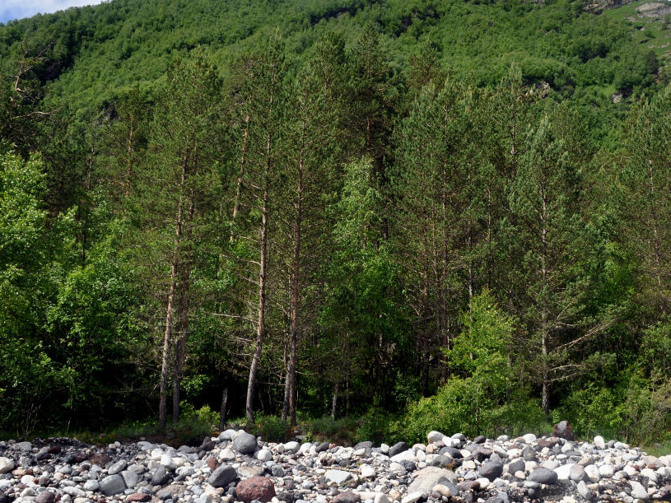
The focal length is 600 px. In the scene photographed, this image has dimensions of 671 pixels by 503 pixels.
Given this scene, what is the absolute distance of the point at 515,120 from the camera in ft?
106

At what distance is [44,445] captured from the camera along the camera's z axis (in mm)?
19983

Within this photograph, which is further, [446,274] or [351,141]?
[351,141]

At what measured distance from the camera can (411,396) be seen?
90.1 ft

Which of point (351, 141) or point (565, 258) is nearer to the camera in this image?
point (565, 258)

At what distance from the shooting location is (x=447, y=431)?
2340 cm

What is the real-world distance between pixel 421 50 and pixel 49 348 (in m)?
31.9

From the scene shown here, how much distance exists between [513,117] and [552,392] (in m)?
14.8

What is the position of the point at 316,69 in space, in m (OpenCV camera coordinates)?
(-0.91, -9.10, 29.98)

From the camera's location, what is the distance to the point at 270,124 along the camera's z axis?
24.8 metres

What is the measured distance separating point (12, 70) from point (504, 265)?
26248 millimetres

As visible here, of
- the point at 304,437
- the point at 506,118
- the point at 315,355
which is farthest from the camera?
the point at 506,118

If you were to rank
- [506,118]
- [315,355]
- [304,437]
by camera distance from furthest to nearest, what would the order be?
[506,118]
[315,355]
[304,437]

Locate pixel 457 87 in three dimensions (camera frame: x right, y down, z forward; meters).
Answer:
(6.88, -9.24, 33.18)

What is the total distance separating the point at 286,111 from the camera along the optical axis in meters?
24.7

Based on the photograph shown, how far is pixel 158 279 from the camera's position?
2466 cm

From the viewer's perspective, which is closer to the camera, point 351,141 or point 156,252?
point 156,252

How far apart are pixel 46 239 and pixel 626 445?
22.8 m

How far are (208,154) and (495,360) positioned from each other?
1500cm

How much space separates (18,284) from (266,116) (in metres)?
10.8

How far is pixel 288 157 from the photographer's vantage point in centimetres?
2472

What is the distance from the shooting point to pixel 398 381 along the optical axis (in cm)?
2878

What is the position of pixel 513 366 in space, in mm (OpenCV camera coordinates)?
(8068, 5209, 26771)
